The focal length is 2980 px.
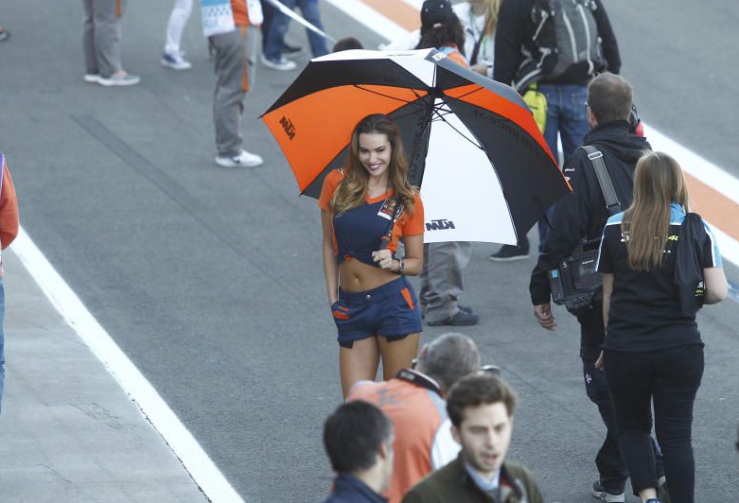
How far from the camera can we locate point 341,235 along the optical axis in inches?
587

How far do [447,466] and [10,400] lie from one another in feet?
28.5

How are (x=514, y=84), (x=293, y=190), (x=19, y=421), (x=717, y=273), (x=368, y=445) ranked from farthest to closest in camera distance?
(x=293, y=190)
(x=514, y=84)
(x=19, y=421)
(x=717, y=273)
(x=368, y=445)

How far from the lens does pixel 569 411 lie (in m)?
18.2

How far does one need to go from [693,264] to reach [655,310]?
0.99 ft

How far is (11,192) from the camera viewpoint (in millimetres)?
15494

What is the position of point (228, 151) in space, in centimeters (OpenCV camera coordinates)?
(-129, -92, 2730)

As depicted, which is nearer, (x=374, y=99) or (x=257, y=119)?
(x=374, y=99)

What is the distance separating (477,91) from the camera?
15581 mm

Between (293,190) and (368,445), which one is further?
(293,190)

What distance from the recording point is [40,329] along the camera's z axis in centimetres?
2048

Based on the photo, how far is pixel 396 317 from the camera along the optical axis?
48.8 feet

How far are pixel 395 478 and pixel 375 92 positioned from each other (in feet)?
17.8

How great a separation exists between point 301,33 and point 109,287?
1340 cm

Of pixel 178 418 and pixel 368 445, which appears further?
pixel 178 418

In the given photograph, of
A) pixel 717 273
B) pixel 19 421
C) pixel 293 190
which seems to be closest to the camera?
pixel 717 273

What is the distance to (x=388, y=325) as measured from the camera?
586 inches

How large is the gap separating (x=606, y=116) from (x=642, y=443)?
1.95 m

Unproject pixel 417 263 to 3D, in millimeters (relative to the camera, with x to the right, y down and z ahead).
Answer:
(245, 60, 15086)

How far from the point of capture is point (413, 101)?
15.9 m

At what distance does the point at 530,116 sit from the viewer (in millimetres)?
15362

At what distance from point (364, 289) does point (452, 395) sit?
4918 millimetres

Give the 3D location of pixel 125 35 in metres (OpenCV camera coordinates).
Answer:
(-2.84, -2.51, 34.60)
